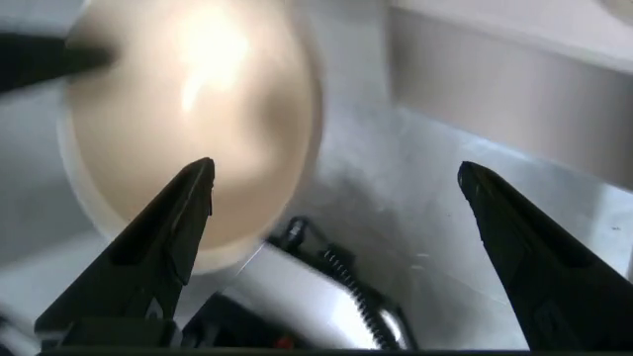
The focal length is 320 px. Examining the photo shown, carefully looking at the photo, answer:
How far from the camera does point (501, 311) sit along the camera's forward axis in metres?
0.569

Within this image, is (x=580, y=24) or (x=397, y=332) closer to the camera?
(x=580, y=24)

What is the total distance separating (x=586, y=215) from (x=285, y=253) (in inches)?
19.47

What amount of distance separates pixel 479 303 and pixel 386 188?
0.865 ft

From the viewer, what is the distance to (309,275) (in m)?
0.439

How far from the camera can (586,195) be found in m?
0.526

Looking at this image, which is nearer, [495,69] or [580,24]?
[580,24]

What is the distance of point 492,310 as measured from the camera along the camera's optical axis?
0.574 meters

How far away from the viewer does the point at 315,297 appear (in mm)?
437

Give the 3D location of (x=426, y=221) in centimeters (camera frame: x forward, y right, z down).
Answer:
(60.7, 20.8, 8.1)

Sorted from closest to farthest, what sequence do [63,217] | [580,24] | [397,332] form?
[580,24] < [397,332] < [63,217]

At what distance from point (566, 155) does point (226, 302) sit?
0.519m

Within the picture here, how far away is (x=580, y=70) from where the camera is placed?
423 mm

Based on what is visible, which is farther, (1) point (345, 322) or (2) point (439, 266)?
(2) point (439, 266)

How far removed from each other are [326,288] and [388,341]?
0.326 feet

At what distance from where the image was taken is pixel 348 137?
65.0 cm

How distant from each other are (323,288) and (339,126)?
1.111 ft

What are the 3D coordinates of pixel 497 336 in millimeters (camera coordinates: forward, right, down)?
(571, 322, 283)

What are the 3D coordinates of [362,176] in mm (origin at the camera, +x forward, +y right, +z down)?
(644, 93, -3)

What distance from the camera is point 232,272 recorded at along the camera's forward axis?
1.577 ft

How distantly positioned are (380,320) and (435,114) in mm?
298

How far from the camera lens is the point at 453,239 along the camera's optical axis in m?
0.593

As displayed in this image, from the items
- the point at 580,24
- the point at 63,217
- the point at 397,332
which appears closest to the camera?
the point at 580,24
